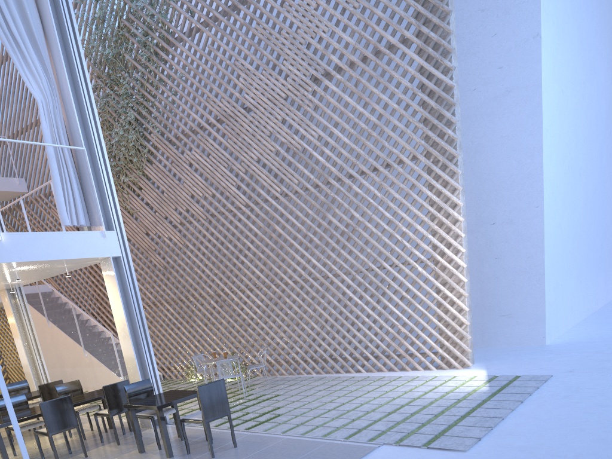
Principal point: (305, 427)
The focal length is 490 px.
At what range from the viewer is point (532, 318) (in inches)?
181

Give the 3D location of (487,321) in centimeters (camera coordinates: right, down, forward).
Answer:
(179, -104, 485)

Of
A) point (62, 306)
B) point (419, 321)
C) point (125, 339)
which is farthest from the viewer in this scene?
point (62, 306)

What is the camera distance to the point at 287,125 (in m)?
5.57

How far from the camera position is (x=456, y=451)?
2.33 metres

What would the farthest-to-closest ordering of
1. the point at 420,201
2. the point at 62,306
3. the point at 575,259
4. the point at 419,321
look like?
1. the point at 62,306
2. the point at 575,259
3. the point at 419,321
4. the point at 420,201

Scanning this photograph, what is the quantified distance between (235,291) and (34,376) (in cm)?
215

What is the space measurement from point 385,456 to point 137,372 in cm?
205

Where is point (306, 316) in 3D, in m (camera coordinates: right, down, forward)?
(0.00, -1.07, 4.74)

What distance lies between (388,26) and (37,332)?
16.9ft

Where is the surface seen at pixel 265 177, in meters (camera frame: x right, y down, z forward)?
(-0.38, -2.29, 4.51)

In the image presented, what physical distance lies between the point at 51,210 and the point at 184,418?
5.04 m

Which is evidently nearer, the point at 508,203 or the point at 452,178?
the point at 452,178

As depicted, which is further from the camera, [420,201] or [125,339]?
[420,201]

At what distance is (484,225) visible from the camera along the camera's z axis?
4.59 metres

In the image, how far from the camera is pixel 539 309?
452cm

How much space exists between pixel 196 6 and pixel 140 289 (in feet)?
9.14

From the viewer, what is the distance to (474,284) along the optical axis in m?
4.82

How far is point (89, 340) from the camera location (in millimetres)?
6206

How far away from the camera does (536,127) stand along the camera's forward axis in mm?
4112

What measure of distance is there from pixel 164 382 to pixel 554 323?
4261 millimetres

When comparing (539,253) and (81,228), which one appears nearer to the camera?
(81,228)

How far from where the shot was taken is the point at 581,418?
8.22 ft
